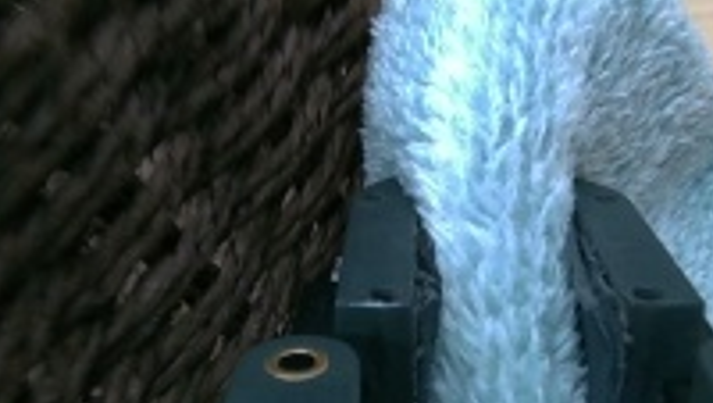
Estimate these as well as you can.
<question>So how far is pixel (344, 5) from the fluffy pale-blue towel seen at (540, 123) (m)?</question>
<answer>0.034</answer>
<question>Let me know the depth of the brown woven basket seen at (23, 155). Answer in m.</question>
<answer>0.089</answer>
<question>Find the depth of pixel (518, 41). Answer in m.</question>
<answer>0.090</answer>
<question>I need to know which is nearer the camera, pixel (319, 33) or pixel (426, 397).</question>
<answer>pixel (426, 397)</answer>
